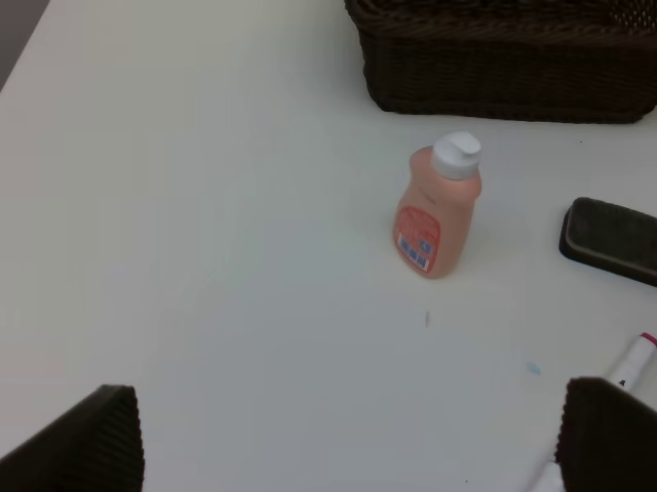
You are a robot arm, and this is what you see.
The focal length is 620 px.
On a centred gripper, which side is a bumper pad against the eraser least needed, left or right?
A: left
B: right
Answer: A
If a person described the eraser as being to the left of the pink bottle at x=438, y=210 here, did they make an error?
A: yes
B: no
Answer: A
